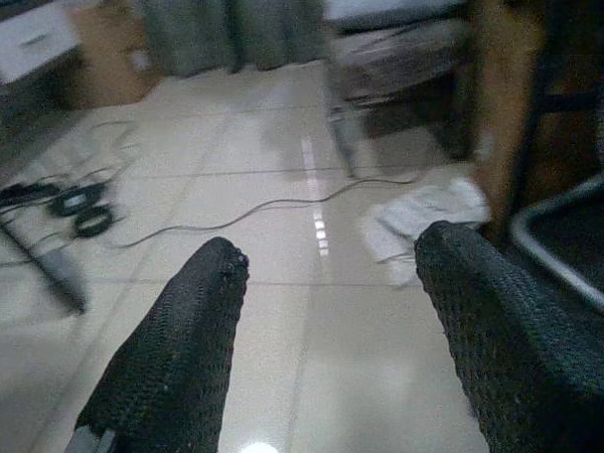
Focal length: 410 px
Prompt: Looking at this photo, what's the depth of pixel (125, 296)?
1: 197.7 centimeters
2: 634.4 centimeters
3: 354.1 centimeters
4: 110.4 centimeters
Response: 4

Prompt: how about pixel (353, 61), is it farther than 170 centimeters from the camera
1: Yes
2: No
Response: 2

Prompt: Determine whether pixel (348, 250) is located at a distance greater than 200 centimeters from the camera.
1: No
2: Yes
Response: 1

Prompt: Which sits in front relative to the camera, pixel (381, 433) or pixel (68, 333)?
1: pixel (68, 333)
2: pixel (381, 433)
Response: 2

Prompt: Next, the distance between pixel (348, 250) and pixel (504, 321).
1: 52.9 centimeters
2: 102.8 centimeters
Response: 2

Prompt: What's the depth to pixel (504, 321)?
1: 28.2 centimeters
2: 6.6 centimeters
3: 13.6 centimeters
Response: 2

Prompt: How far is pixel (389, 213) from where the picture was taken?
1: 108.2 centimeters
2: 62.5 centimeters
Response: 1

